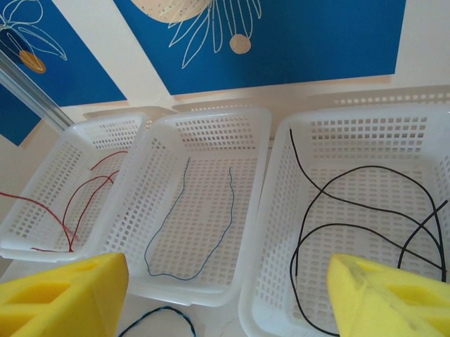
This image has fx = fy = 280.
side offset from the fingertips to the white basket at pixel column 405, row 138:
Right by 279 mm
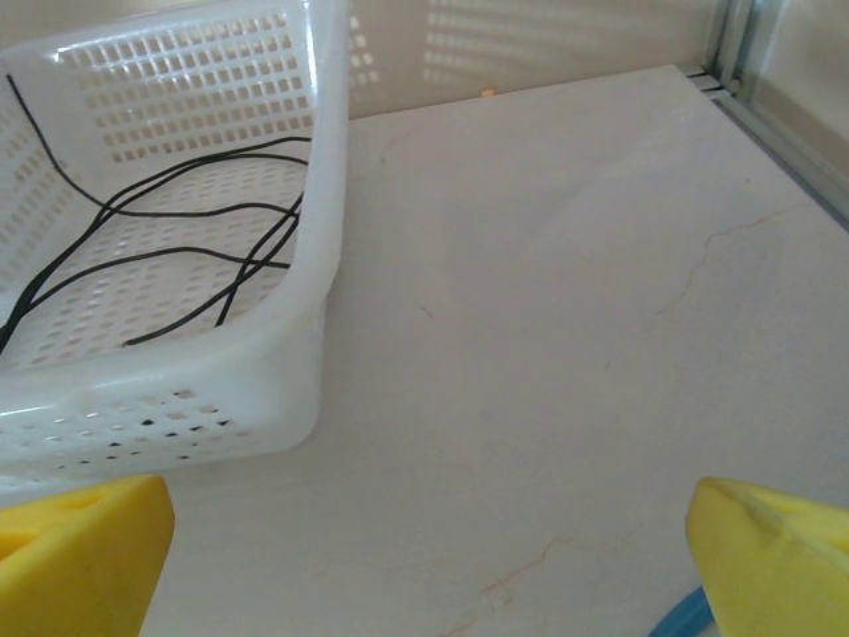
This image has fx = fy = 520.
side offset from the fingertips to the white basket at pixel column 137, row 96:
Left by 220 mm
